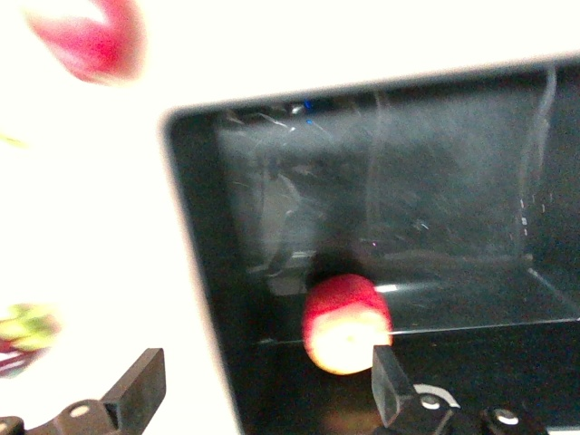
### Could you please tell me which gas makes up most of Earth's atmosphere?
Nitrogen makes up most of Earth's atmosphere.

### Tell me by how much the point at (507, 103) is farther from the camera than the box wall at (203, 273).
4.3 centimetres

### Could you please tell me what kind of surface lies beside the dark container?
A bright white surface lies next to the dark container.

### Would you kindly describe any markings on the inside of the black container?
The inside of the black container has pale scratches and scuff-like streaks, along with some shiny reflections.

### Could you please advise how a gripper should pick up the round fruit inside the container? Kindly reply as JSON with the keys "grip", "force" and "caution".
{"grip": "close the fingers around opposite sides of the fruit", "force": "gentle but firm", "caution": "avoid bumping the container walls and bruising the fruit"}

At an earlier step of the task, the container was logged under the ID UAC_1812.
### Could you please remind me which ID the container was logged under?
The container was logged under the ID UAC_1812.

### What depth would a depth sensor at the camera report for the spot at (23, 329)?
31.6 centimetres

